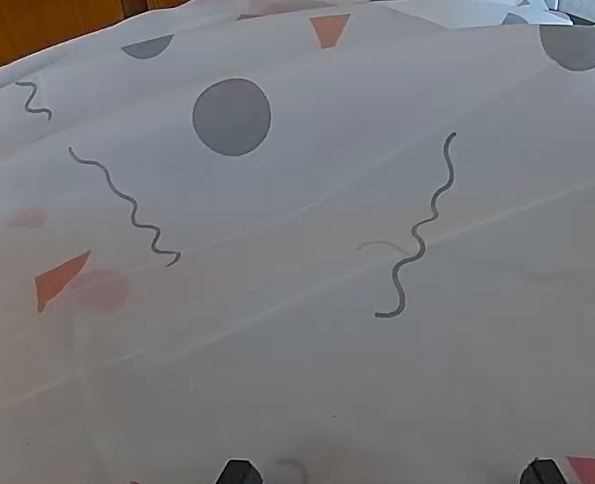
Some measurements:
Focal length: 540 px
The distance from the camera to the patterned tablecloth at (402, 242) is 0.177 metres.
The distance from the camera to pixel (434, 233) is 0.179 metres.
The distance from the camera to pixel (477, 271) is 0.163 metres.
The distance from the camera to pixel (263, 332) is 0.156 metres.
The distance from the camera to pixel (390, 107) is 0.196 metres.
